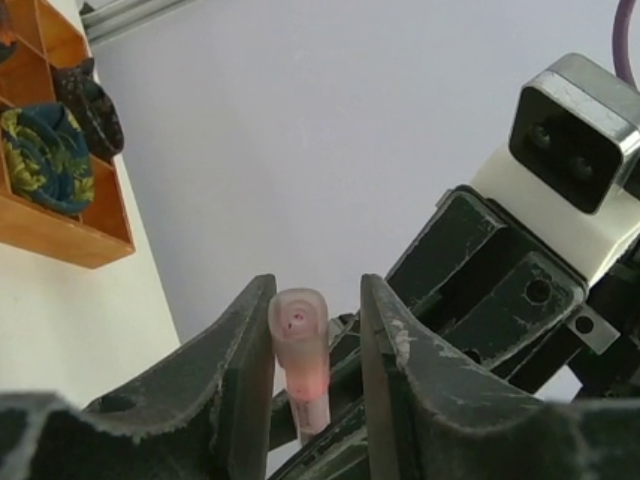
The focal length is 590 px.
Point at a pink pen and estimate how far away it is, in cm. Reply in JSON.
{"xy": [298, 311], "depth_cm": 12.1}
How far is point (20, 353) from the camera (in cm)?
41.1
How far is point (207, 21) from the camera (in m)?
0.825
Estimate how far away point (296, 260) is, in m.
0.748
